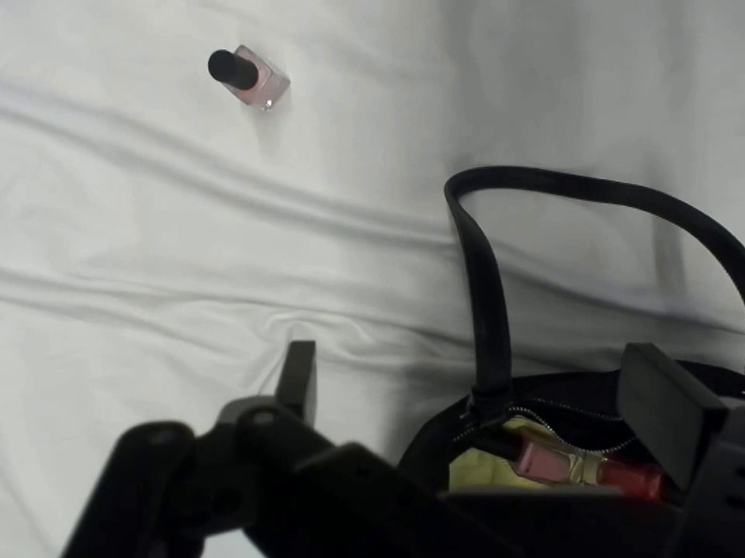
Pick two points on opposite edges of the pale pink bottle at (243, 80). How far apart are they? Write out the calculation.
Real size: about 2.9 cm
Edges: (233, 94), (260, 57)
Size in pixels = sqrt((260 - 233)^2 + (94 - 57)^2) = 46 px
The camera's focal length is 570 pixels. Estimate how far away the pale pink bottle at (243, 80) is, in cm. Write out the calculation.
Depth = focal length * real size / size in pixels = 570 * 2.9 / 46 = 35.9 cm
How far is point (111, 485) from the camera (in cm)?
9.4
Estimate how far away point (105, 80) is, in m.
0.404
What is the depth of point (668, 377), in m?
0.135
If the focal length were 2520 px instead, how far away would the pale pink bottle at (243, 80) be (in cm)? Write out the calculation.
Depth = focal length * real size / size in pixels = 2520 * 2.9 / 46 = 158.9 cm
